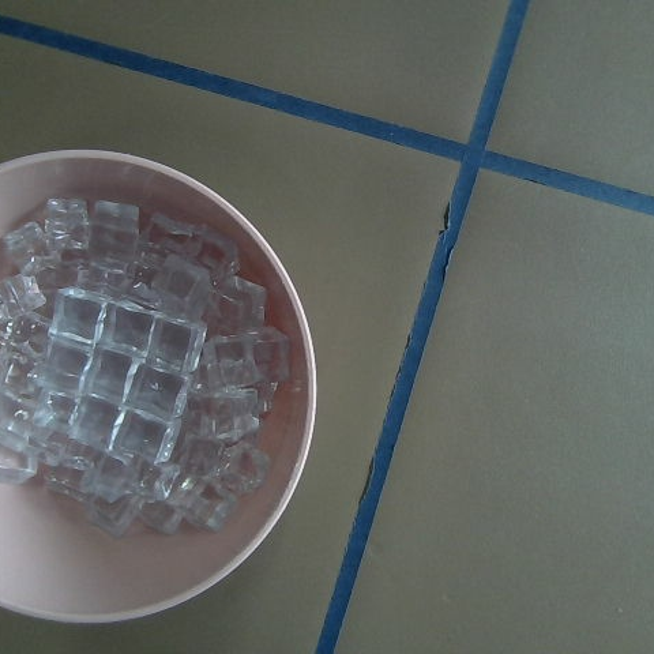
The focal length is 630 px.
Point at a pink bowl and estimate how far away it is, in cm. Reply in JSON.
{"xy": [12, 544], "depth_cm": 30.5}
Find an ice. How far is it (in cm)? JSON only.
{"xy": [4, 466], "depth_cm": 31.9}
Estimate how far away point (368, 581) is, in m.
0.358
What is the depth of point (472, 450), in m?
0.355
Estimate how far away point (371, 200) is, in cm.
35.4
